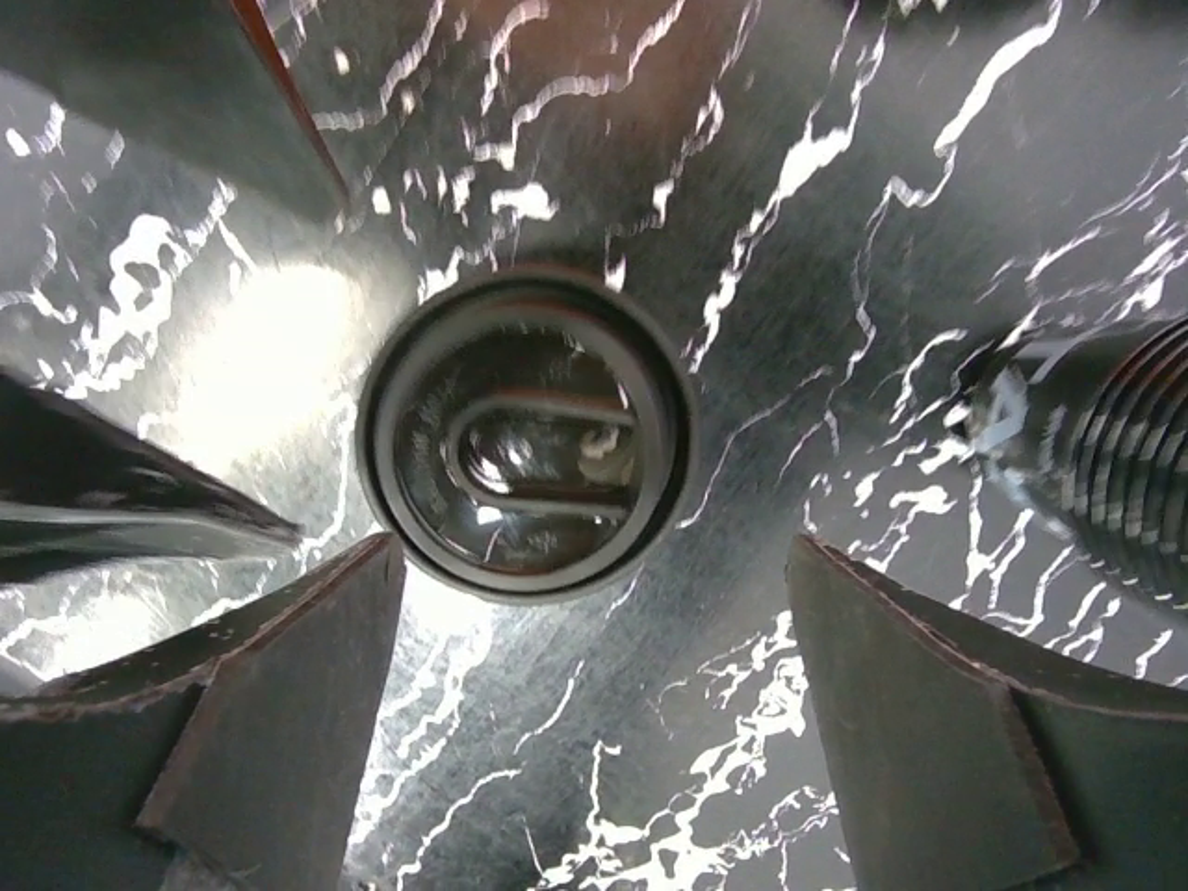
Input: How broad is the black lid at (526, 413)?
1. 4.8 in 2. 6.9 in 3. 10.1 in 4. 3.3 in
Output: 4
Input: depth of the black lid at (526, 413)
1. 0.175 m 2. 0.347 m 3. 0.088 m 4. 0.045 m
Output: 1
